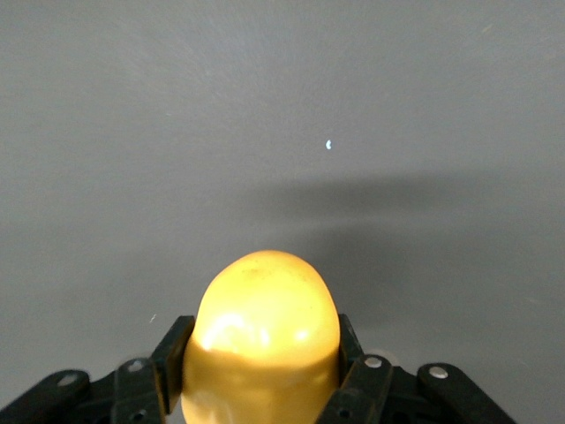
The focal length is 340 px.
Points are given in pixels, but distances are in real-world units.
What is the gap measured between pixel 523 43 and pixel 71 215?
0.381 metres

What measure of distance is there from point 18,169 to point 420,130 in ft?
1.067

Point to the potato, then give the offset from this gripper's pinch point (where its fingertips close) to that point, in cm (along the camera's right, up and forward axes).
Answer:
(266, 326), offset (0.4, 2.4, -4.5)

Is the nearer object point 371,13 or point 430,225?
point 371,13

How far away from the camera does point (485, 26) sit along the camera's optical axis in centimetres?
25.0

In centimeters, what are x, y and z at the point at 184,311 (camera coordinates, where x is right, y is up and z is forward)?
(-9.1, -8.6, 30.9)

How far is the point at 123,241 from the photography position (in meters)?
0.292

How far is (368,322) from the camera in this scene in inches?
12.29

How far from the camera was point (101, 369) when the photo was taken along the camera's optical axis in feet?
1.065

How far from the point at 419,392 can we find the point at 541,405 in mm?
339

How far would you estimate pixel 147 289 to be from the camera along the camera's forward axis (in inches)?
11.93

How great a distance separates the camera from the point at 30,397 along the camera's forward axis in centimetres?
9.9

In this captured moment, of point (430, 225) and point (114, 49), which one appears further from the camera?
point (430, 225)

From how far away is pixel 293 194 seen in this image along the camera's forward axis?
0.282 metres

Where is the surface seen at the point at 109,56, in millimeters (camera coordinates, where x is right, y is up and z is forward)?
(-132, 120, 254)

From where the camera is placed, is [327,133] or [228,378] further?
[327,133]

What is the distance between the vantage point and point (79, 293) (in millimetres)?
304

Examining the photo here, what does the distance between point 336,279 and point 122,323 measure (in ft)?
0.656
